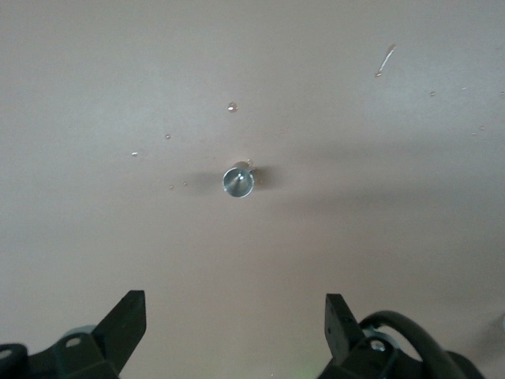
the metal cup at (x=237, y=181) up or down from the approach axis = up
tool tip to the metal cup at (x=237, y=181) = 33.6 cm
